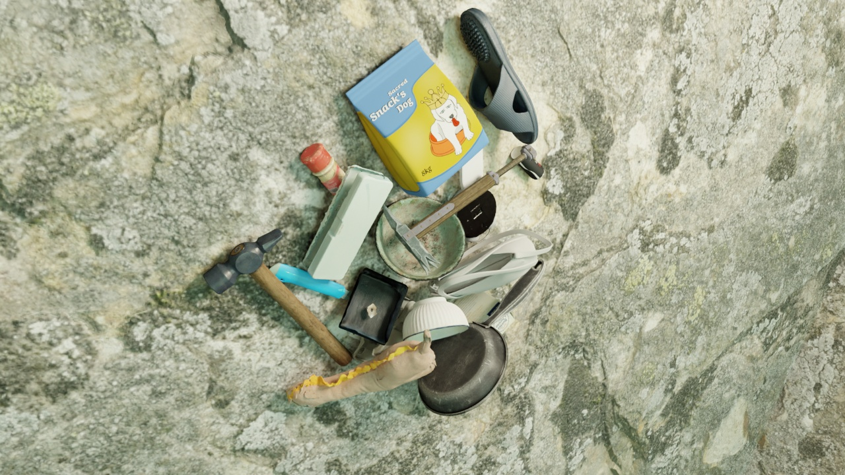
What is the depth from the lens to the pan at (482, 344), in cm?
111.0
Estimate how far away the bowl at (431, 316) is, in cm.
106.6
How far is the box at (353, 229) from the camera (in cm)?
97.1
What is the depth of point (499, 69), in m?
1.013
